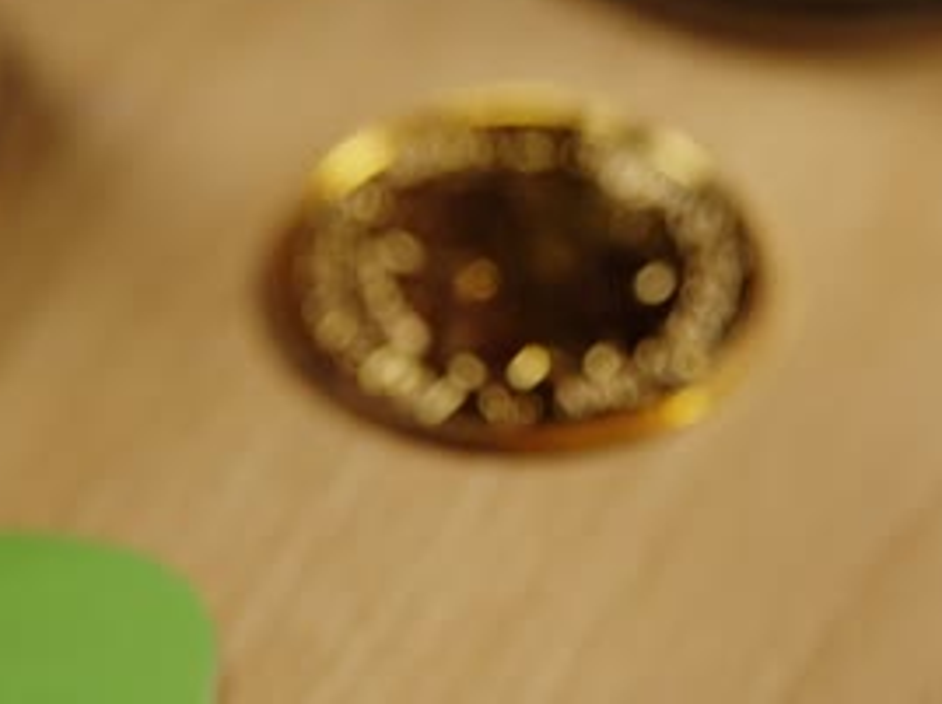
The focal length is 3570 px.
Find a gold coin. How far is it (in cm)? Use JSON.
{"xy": [516, 278], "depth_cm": 28.5}
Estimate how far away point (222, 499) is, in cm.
27.3
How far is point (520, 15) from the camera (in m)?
0.31
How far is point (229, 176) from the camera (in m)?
0.30
